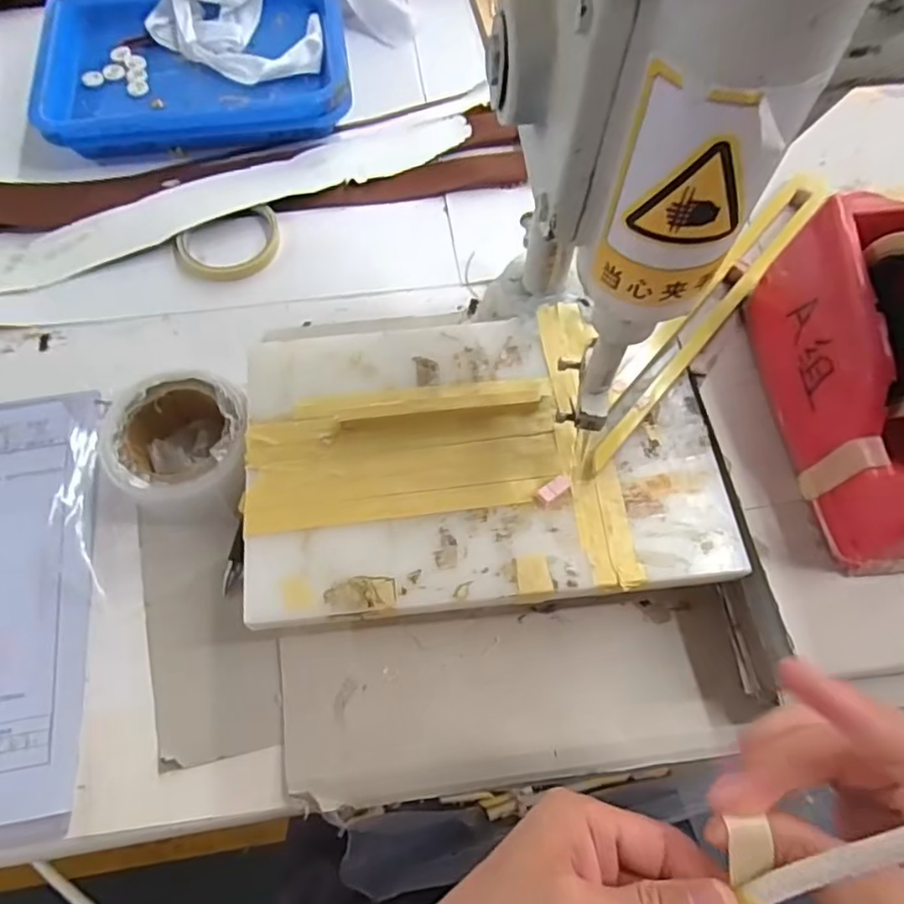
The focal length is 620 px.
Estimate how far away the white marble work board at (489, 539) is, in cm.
39.4
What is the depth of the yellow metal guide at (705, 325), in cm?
43.0
